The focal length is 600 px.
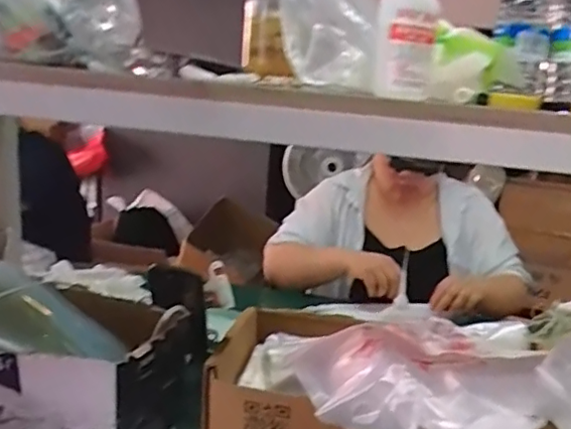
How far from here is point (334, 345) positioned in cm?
67.0

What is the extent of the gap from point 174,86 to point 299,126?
4.51 inches

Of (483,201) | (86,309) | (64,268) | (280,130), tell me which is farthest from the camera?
(483,201)

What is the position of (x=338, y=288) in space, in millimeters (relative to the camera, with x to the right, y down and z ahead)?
(122, 168, 1352)

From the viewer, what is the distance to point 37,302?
86.5 centimetres

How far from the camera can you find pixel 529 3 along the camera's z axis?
1.962 feet

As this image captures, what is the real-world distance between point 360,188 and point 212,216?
3.883 feet

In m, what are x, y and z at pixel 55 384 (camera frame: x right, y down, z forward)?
(-0.245, 0.183, 0.668)

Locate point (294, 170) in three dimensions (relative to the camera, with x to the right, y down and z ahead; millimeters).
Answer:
(41, -179, 2493)

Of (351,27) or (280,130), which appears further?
(351,27)

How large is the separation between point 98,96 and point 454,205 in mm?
916

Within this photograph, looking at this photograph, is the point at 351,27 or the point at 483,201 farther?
the point at 483,201

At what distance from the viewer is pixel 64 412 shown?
67.7 centimetres

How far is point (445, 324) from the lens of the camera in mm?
786

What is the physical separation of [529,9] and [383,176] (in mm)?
710

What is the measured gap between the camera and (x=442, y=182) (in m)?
1.276

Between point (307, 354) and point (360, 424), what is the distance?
0.118 metres

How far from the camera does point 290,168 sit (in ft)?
8.180

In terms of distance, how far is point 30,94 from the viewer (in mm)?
644

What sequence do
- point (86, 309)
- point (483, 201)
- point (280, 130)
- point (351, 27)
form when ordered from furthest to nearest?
1. point (483, 201)
2. point (86, 309)
3. point (351, 27)
4. point (280, 130)

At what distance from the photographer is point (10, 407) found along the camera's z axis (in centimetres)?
69.2

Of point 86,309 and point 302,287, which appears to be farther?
point 302,287

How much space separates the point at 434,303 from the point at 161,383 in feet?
1.874
